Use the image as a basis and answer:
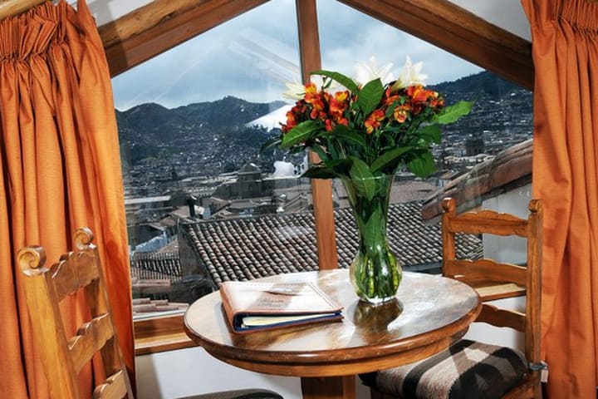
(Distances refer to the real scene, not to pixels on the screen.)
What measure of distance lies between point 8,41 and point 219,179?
3.27ft

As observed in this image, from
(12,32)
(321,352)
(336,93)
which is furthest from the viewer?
(12,32)

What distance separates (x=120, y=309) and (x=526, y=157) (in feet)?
6.51

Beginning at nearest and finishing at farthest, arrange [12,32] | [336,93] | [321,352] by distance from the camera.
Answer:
[321,352] < [336,93] < [12,32]

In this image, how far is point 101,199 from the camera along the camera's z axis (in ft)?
7.43

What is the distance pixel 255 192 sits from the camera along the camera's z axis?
2.80 meters

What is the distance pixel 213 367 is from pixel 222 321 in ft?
2.97

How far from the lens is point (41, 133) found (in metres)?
2.19

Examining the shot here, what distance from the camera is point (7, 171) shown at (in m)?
2.22

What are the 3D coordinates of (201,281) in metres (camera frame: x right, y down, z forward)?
(-0.43, 0.36, 2.75)

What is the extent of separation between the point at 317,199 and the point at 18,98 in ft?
4.18

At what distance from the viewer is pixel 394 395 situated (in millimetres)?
2115

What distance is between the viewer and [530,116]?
308 centimetres

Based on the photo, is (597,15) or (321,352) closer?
(321,352)

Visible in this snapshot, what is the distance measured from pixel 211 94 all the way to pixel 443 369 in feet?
4.89

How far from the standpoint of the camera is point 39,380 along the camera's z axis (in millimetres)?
2174

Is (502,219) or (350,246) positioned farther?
(350,246)

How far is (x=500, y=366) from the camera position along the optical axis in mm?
2057

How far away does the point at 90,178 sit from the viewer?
225 cm

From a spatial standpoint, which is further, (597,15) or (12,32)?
(597,15)

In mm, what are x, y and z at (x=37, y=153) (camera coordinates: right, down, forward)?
(-915, -162, 2195)

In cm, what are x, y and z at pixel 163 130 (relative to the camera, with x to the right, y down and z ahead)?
(-58, -29, 270)

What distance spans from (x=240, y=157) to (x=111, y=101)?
0.68 metres
